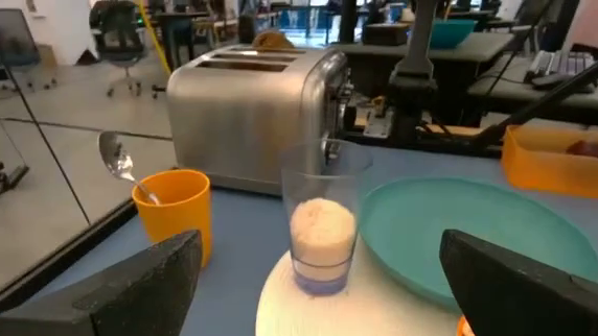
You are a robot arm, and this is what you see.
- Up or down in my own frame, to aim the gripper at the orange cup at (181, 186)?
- down
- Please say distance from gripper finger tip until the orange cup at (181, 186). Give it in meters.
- 0.326 meters
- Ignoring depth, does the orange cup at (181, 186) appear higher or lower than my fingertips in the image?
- higher
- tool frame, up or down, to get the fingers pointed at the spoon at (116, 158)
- down
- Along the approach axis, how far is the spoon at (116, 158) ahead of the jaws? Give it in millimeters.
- 242 millimeters
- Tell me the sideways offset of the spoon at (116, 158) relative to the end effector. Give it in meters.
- 0.193 meters to the left
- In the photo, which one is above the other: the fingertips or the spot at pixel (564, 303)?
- the fingertips
